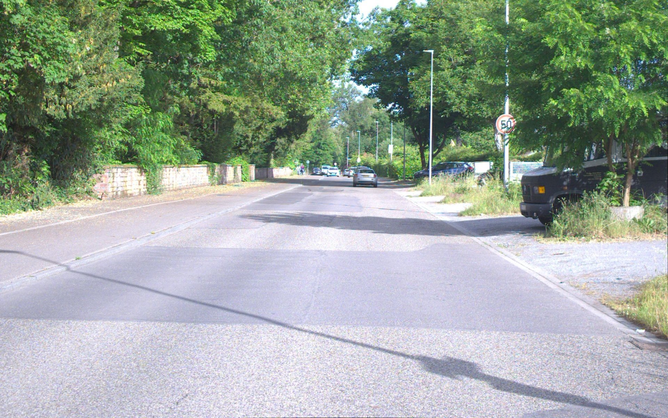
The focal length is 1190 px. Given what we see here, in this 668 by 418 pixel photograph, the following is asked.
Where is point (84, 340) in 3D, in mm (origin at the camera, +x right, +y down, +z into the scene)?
(-2007, 1088, 9660)

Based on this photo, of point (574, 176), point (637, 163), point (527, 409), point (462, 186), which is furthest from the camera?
point (462, 186)

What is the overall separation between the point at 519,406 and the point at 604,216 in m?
15.9

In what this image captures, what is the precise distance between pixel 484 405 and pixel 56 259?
997 centimetres

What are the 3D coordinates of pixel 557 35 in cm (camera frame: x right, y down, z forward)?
(402, -299, 2123)

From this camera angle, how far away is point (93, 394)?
24.8ft

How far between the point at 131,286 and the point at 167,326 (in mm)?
3275

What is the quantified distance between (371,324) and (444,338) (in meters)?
1.04

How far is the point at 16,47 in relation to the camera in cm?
2565

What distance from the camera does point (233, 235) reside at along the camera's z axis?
74.8 ft

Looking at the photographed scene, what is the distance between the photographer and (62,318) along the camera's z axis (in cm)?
1092

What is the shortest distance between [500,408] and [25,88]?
21709mm

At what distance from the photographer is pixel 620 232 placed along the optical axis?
22.7m

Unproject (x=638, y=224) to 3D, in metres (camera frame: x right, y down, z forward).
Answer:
(5.89, 0.38, 22.88)

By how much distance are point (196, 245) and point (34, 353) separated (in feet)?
35.5

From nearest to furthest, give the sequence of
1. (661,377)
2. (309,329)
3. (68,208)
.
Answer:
(661,377), (309,329), (68,208)

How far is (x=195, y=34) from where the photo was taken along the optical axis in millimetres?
40880

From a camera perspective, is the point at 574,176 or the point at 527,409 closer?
the point at 527,409

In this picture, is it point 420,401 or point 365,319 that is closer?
point 420,401

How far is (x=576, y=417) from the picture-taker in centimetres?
725

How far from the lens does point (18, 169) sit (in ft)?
96.6

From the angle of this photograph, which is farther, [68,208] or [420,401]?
[68,208]

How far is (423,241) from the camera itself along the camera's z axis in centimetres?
2218
